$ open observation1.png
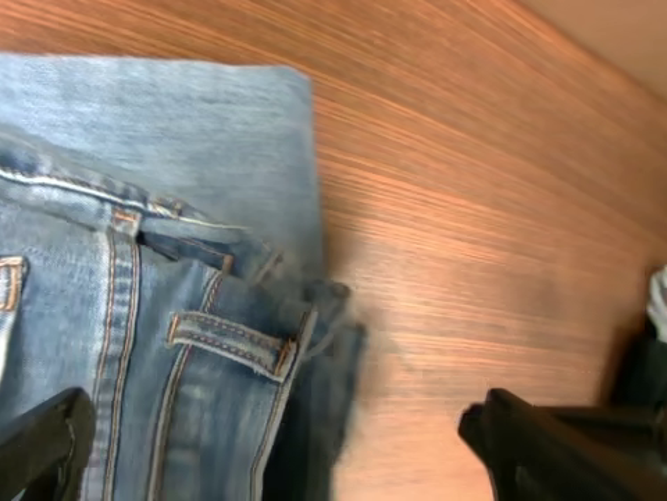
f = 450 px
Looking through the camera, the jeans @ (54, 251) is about seventeen centimetres away.
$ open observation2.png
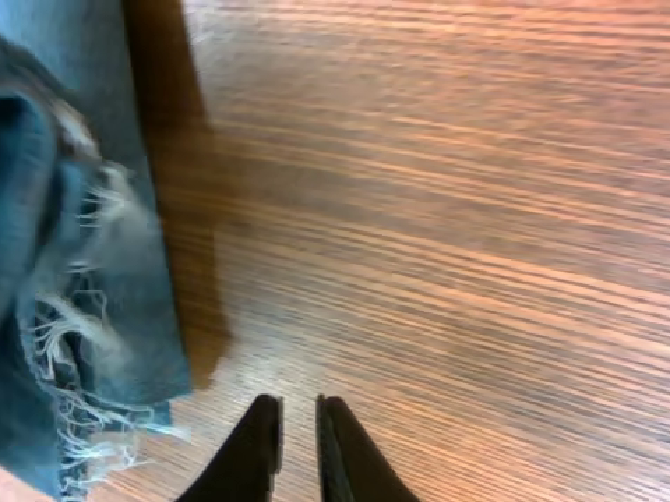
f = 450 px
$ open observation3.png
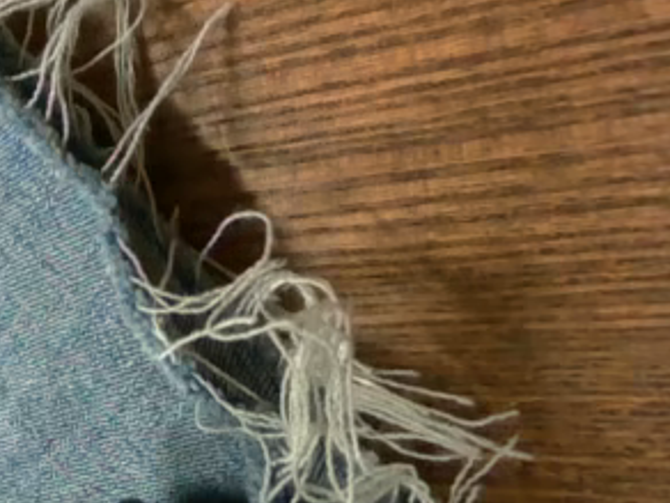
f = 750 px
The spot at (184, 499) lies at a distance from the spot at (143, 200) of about four centimetres.
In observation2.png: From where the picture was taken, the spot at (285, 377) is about sixteen centimetres away.
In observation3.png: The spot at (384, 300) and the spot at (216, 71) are four centimetres apart.
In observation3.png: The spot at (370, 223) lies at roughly nine centimetres from the camera.
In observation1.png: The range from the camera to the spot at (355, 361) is twenty-seven centimetres.
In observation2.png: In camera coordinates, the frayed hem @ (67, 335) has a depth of fourteen centimetres.
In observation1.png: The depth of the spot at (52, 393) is eighteen centimetres.
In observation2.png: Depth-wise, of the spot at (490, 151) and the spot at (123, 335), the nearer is the spot at (490, 151).
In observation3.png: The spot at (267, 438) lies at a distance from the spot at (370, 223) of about three centimetres.
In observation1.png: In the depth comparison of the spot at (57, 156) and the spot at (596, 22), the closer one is the spot at (57, 156).
